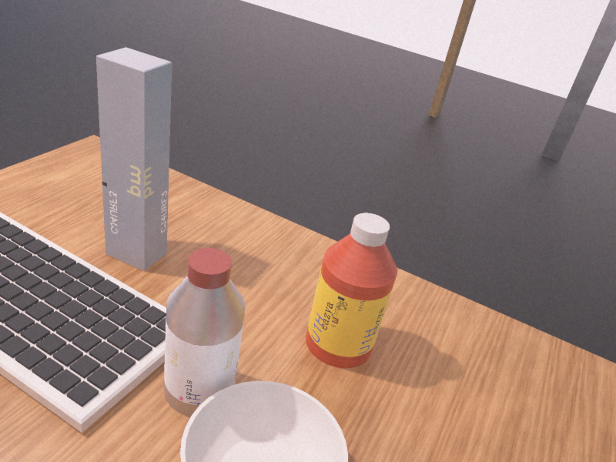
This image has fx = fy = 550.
[request] Determine the distance from the box at column 135, row 153 to the bottle at column 202, row 332. I need it in centimetres.
[reply] roughly 19.8 centimetres
[request] What's the spatial distance between the surface at column 43, row 241 and the surface at column 270, row 393, in centimetres?
[reply] roughly 29.5 centimetres
[request] Can you estimate how far the surface at column 257, row 358 is from the surface at column 487, row 373, in centimetres?
[reply] roughly 22.0 centimetres
[request] distance the surface at column 557, row 453 and the surface at column 84, row 323
I need it in centimetres.
[reply] roughly 41.4 centimetres
[request] Give me the depth of the bottle at column 202, row 332. I need it in centimetres.
[reply] roughly 37.9 centimetres
[request] Depth ordering question: the box at column 135, row 153 in front of the surface at column 66, row 416 relative to the camera? (Y/N)
[reply] N
[request] distance camera the surface at column 43, row 241
I need it in centimetres.
[reply] roughly 55.3 centimetres
